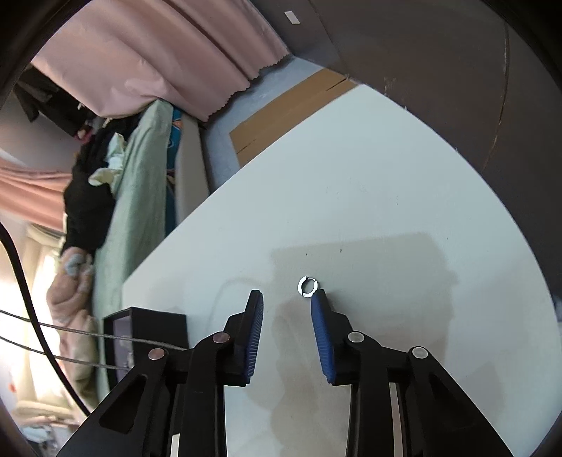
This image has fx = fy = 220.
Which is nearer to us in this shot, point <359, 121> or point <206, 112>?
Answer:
point <359, 121>
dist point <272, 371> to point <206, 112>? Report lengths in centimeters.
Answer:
143.5 centimetres
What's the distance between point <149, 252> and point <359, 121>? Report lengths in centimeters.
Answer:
44.1 centimetres
